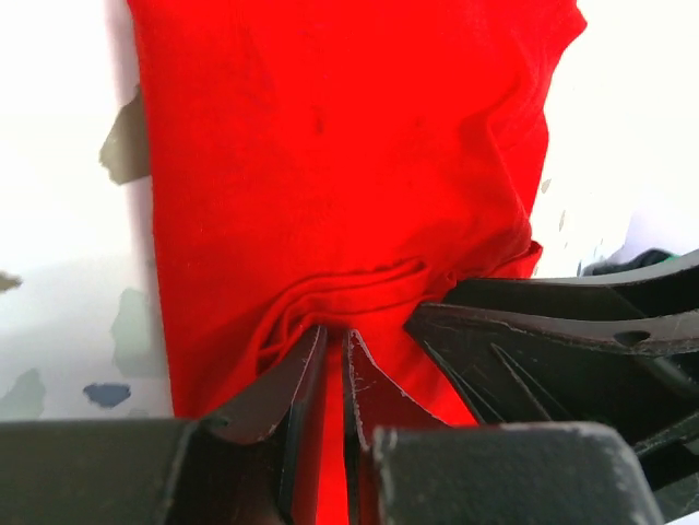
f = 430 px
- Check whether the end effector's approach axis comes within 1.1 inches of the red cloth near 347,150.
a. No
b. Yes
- a. No
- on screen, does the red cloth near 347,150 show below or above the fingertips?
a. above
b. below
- a. above
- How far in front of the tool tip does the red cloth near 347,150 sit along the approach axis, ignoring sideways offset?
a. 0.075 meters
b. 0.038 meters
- b. 0.038 meters
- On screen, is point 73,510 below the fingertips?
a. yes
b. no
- a. yes
